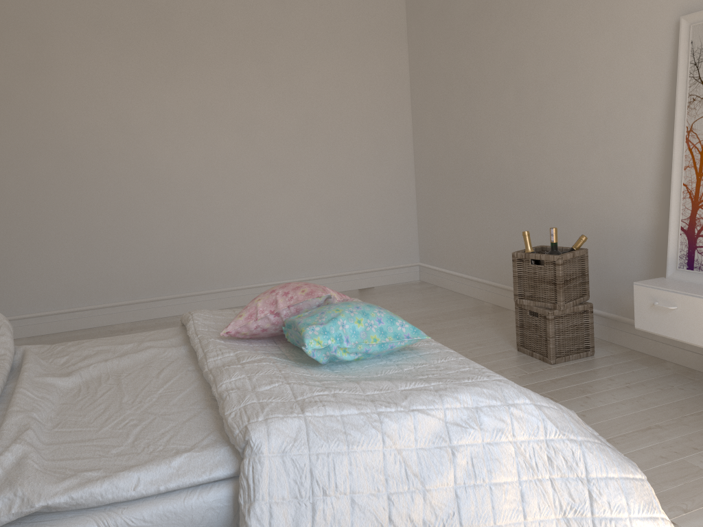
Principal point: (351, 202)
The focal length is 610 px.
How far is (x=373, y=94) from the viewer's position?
198 inches

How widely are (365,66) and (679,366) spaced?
10.5 ft

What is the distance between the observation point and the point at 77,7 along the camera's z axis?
4.17 meters

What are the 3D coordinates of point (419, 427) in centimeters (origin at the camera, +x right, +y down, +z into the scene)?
(15, 49, 130)

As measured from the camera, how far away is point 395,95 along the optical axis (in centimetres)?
510

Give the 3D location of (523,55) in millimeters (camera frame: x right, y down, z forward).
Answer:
(1065, -912, 3750)

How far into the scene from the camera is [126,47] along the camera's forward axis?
4295 millimetres

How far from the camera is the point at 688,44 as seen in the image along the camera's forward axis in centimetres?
266

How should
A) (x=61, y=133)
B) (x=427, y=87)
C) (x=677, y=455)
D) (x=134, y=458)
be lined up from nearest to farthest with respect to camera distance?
(x=134, y=458) < (x=677, y=455) < (x=61, y=133) < (x=427, y=87)

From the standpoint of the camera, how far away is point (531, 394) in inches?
57.1

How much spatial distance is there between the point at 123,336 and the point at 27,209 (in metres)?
2.42

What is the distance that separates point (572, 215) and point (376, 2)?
2.54 metres

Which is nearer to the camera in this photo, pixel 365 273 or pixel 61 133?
pixel 61 133

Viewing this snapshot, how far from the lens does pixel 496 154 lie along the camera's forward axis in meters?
4.10

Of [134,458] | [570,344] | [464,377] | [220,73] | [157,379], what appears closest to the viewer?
[134,458]

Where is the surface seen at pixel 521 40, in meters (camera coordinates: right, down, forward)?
(1.05, -1.00, 3.76)

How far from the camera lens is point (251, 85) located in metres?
4.64

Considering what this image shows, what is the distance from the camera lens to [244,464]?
1161mm

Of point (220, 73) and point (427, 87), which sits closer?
point (220, 73)

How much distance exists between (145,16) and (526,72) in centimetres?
267

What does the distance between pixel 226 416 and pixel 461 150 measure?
3.50 m

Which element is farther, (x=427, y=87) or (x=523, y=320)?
(x=427, y=87)

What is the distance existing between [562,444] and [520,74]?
282cm
